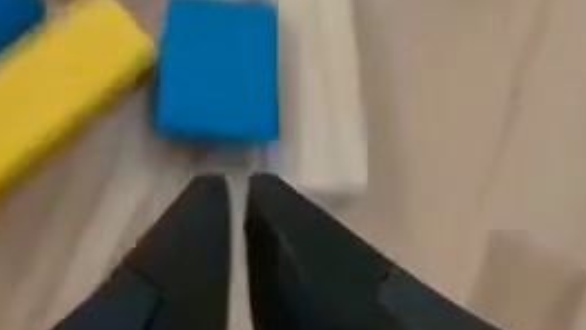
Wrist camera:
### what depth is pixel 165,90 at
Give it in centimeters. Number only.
17.8

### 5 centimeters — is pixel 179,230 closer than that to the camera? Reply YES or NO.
NO

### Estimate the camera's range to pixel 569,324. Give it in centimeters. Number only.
22.0

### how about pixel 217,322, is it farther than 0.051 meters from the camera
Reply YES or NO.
YES

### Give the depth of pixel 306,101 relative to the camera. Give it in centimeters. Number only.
20.3

